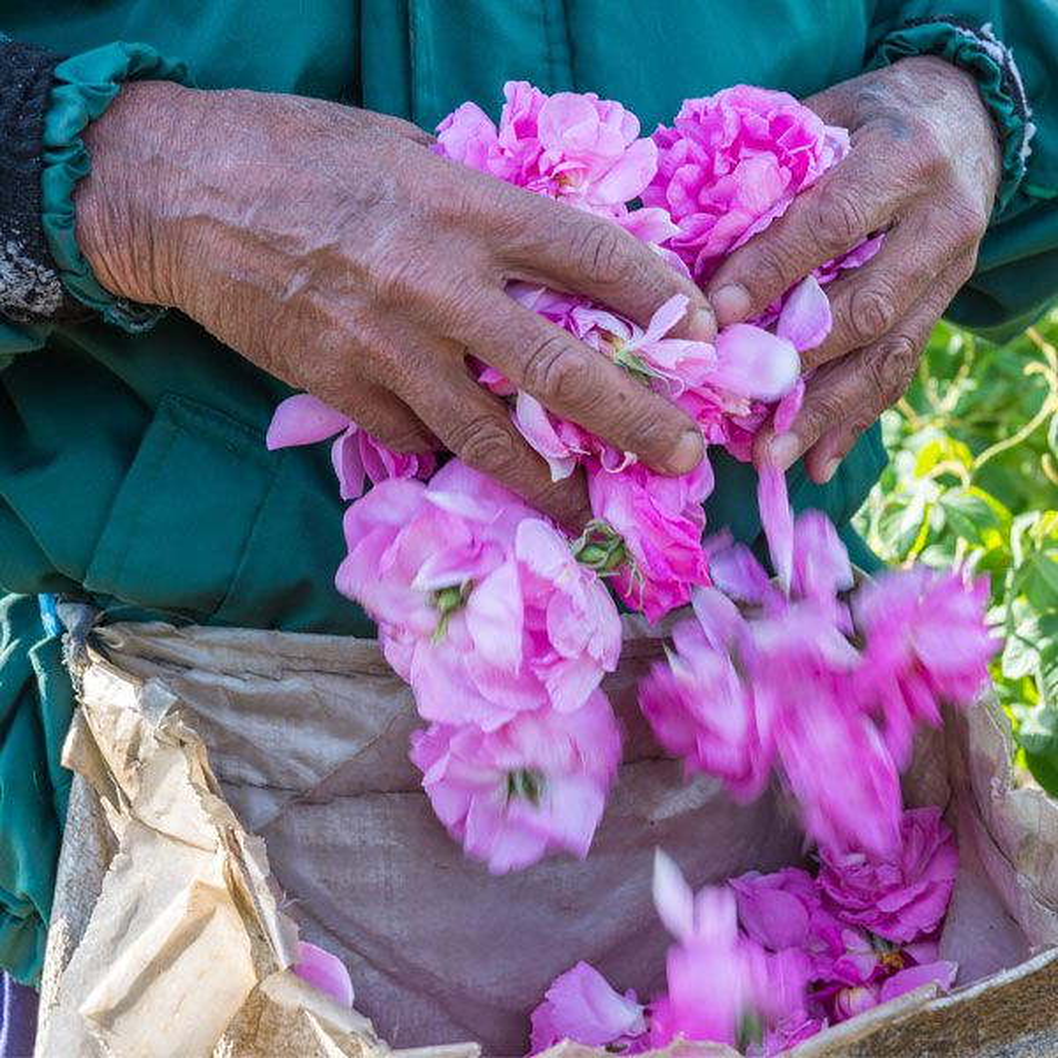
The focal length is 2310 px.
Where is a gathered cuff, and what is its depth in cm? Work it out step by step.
Location: (73, 163)
Endpoints: (83, 304), (97, 50)
Size in the image = √((97 − 83)² + (304 − 50)²) = 254 px
True size ≈ 7.1 cm
Distance from the camera = focal length × true size ÷ size in the image = 2310 × 7.1 ÷ 254 = 64.6 cm
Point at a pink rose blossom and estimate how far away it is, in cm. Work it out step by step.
Location: (478, 598)
Endpoints: (358, 503), (591, 690)
Size in the image = √((591 − 358)² + (690 − 503)²) = 299 px
True size ≈ 8.4 cm
Distance from the camera = focal length × true size ÷ size in the image = 2310 × 8.4 ÷ 299 = 64.9 cm
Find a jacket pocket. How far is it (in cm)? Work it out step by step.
Location: (184, 512)
Endpoints: (140, 605), (228, 417)
Size in the image = √((228 − 140)² + (605 − 417)²) = 208 px
True size ≈ 6.3 cm
Distance from the camera = focal length × true size ÷ size in the image = 2310 × 6.3 ÷ 208 = 70.0 cm
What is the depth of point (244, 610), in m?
0.72
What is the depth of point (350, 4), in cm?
70.1
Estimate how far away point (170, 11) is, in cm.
68.7
